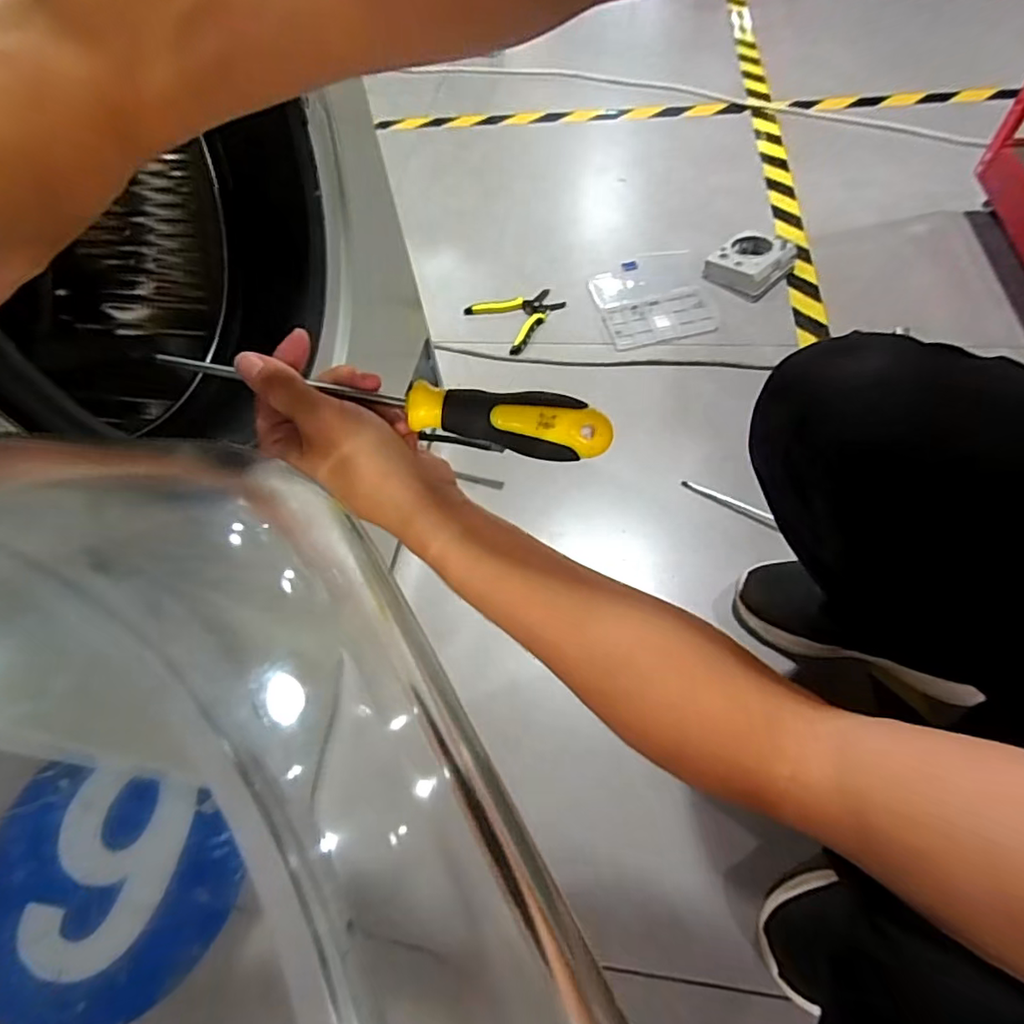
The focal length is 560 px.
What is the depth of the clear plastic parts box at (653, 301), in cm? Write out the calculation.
Edge pixels: (594, 304), (699, 269)
Actual size across the line of sight: about 19.1 cm
Size in pixels = sqrt((699 - 594)^2 + (304 - 269)^2) = 111 px
Distance = focal length * actual size / size in pixels = 560 * 19.1 / 111 = 96.4 cm
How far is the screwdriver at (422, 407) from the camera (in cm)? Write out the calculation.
Edge pixels: (166, 364), (589, 405)
Actual size across the line of sight: about 21.9 cm
Size in pixels = sqrt((589 - 166)^2 + (405 - 364)^2) = 425 px
Distance = focal length * actual size / size in pixels = 560 * 21.9 / 425 = 28.9 cm
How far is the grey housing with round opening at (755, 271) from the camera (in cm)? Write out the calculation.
Edge pixels: (718, 248), (785, 279)
Actual size across the line of sight: about 12.6 cm
Size in pixels = sqrt((785 - 718)^2 + (279 - 248)^2) = 74 px
Distance = focal length * actual size / size in pixels = 560 * 12.6 / 74 = 95.4 cm
